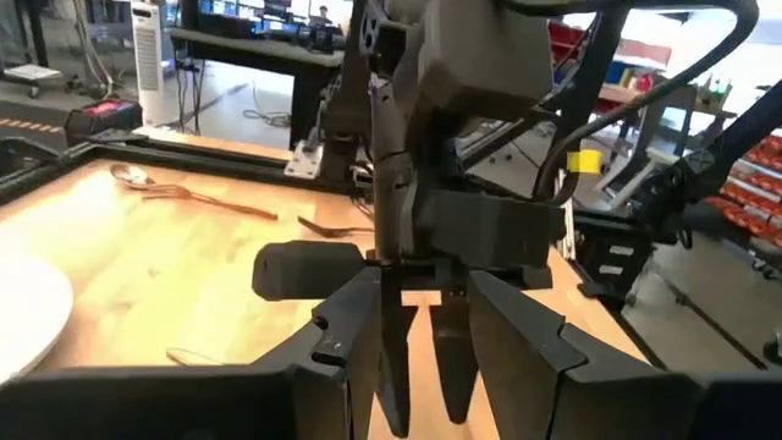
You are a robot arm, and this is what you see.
(1) How far apart are the jaw tips and the white plate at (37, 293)? [cm] Tell me briefly.
Solution: 36.8 centimeters from the fingertips.
